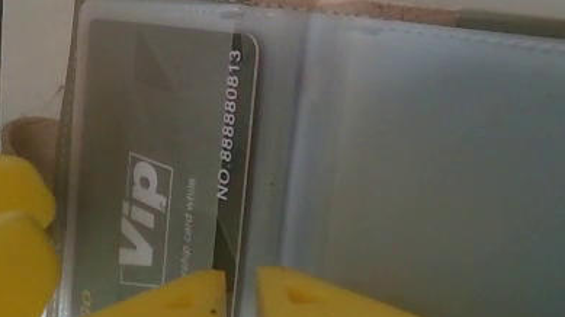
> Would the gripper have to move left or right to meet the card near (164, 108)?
left
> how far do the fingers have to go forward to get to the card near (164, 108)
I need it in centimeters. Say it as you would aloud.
four centimetres
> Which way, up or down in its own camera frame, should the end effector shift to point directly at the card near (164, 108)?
up
